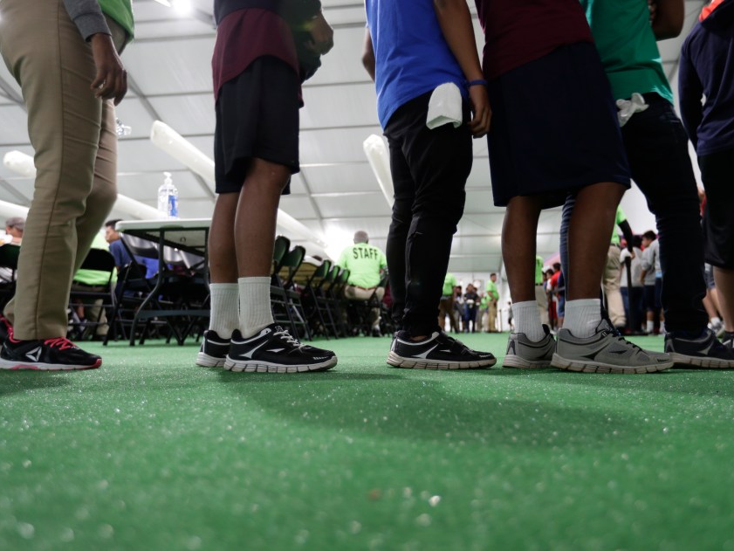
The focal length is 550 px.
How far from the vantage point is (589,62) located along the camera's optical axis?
1.33m

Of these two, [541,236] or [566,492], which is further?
[541,236]

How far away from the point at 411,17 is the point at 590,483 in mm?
1365

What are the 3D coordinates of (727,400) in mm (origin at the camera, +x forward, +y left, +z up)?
(782, -520, -180)

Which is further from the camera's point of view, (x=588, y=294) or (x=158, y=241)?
(x=158, y=241)

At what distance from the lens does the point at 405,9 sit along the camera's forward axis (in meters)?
1.47

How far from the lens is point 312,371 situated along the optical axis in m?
1.27

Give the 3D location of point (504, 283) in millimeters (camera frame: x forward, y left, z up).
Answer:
(20400, -5126, -293)

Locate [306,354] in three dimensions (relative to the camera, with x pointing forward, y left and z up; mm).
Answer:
(1263, 138, -183)

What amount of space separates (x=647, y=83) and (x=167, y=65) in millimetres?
8718

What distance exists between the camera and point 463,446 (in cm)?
49

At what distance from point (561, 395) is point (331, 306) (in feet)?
19.5

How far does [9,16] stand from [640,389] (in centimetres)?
167

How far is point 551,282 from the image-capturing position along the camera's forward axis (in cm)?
802

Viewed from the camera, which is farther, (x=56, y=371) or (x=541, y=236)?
(x=541, y=236)

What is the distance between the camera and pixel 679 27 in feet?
5.59

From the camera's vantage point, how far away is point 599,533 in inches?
11.8

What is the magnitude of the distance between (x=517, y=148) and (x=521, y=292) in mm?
379

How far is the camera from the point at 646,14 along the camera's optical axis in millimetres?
1518

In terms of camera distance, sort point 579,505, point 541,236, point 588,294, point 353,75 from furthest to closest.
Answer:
point 541,236 > point 353,75 > point 588,294 > point 579,505

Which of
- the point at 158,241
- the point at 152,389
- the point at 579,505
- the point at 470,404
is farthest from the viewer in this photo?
the point at 158,241

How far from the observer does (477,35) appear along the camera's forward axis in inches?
315

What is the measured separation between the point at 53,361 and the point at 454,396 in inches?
40.7
